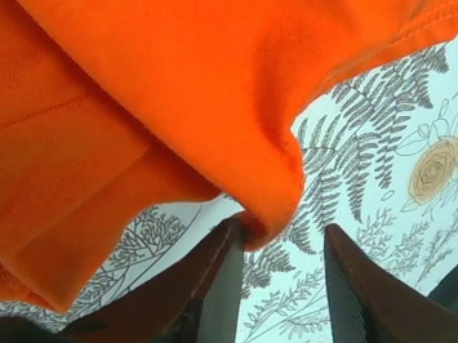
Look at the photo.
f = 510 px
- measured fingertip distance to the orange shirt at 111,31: 7.1cm
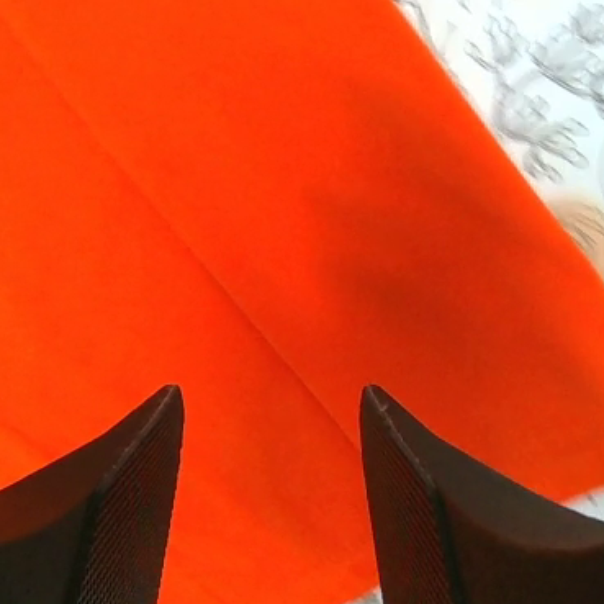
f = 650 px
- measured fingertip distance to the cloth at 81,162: 13.3cm
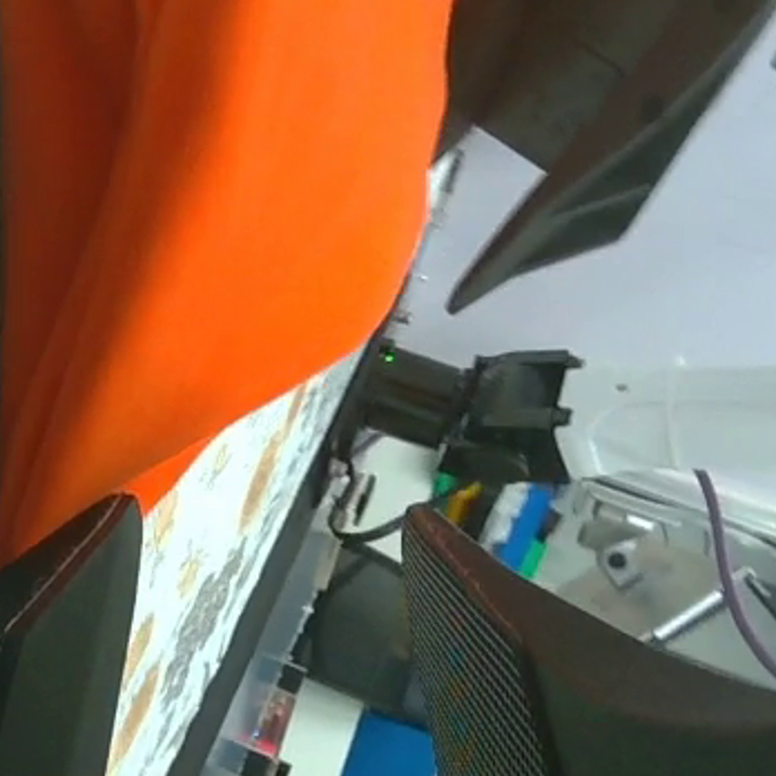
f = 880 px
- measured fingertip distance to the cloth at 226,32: 8.3cm
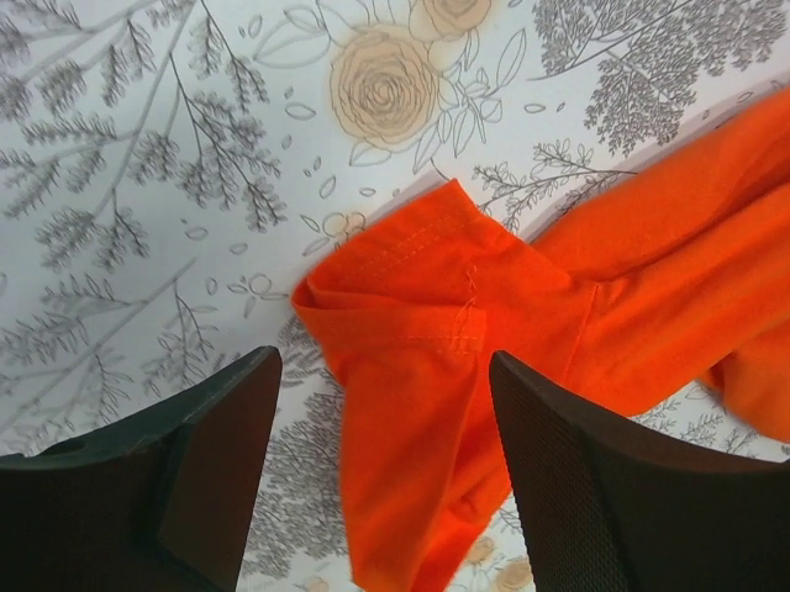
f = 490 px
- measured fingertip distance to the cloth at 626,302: 10.6cm
